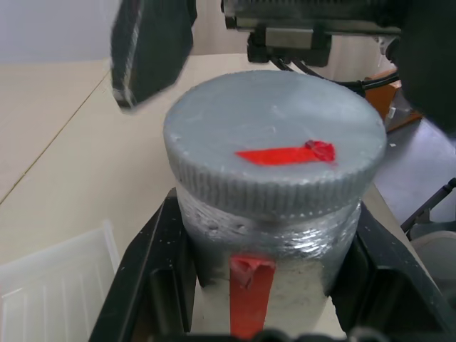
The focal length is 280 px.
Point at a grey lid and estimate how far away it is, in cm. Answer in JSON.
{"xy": [261, 110], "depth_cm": 6.1}
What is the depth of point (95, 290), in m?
0.212
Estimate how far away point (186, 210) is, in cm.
6.2
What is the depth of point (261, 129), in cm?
5.7
